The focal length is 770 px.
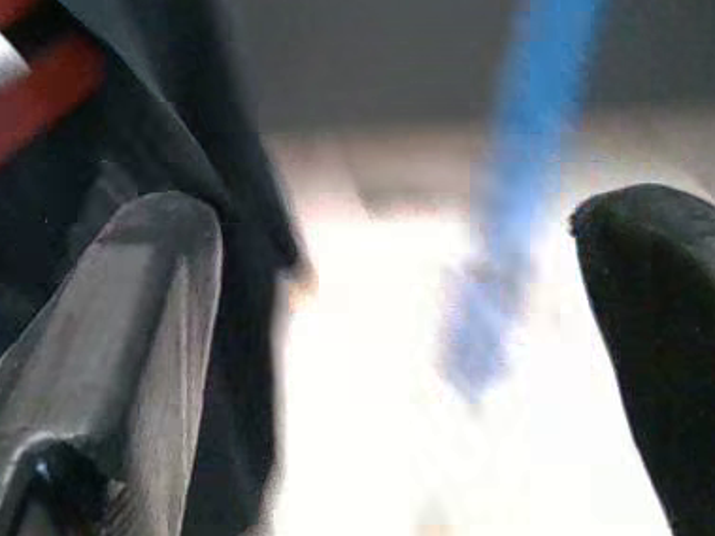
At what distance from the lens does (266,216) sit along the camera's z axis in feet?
1.39

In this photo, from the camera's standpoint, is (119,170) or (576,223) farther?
(119,170)

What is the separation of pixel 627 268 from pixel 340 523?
868mm

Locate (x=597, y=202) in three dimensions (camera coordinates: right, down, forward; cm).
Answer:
(2.9, -0.8, 9.6)

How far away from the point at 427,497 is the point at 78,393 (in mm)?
913

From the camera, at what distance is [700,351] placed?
0.07 m

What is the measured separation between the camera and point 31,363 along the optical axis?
0.06 metres

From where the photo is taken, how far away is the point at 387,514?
911mm

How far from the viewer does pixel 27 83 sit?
0.27 metres

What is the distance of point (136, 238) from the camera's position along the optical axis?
76 millimetres

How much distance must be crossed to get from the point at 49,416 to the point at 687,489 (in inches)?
2.34

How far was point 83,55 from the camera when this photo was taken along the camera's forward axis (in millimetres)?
284

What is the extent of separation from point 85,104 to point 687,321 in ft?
0.88

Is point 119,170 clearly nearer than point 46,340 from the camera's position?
No

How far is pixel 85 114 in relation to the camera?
29.6cm

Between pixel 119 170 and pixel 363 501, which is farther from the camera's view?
pixel 363 501

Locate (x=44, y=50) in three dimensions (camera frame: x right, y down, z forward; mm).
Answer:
(-116, -81, 272)
